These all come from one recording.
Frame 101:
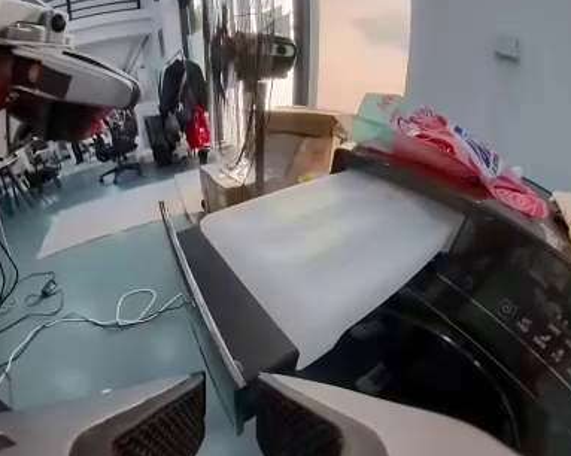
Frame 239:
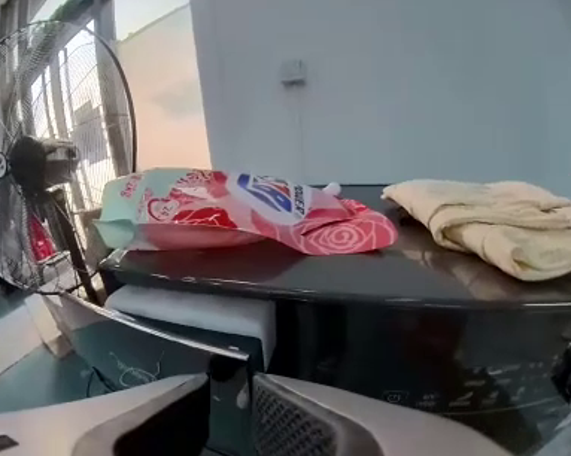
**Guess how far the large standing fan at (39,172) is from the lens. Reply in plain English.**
I'd say 39.0 centimetres.

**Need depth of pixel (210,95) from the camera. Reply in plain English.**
Close to 83.3 centimetres.

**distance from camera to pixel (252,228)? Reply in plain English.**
Maybe 17.4 centimetres.

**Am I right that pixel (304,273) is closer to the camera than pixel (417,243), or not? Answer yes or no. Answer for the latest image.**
yes

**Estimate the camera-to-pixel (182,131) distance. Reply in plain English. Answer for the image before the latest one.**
I'd estimate 268.1 centimetres.

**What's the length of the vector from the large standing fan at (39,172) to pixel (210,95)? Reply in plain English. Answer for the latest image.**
I'd say 67.3 centimetres.

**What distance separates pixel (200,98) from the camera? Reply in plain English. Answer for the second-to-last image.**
Maybe 253.1 centimetres.

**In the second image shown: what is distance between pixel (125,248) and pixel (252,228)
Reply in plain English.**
~15.4 centimetres

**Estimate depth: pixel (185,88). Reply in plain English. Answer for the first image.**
Close to 235.7 centimetres.

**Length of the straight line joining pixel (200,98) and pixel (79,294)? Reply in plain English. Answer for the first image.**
Around 255.3 centimetres.

